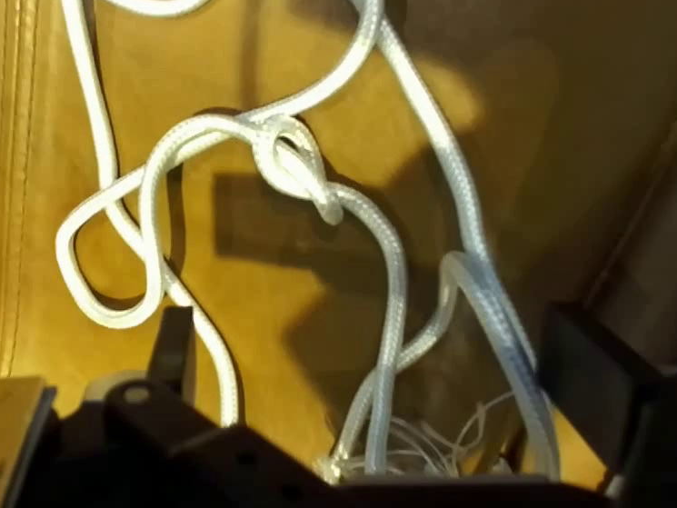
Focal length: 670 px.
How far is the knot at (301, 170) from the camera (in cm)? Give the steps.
Physical size ~ 1.9 cm
Opposite edges: (269, 183), (322, 162)
Size in pixels = sqrt((322 - 269)**2 + (183 - 162)**2) = 57 px
Depth = focal length * physical size / size in pixels = 670 * 1.9 / 57 = 22.3 cm
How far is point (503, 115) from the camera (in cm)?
20.7
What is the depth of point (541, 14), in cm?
19.5
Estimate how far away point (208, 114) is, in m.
0.22
